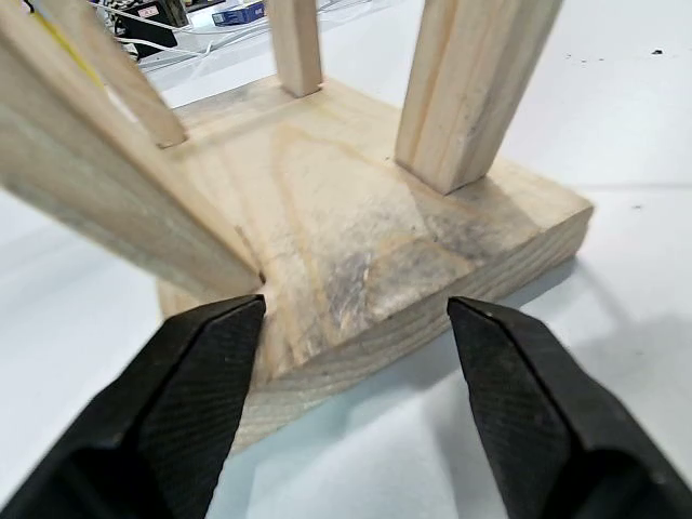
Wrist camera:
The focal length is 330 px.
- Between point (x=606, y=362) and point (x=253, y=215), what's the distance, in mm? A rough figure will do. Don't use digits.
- one hundred forty millimetres
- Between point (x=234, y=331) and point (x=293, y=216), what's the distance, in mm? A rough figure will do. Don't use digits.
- seventy millimetres
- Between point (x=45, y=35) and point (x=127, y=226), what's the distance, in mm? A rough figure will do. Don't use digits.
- forty-two millimetres
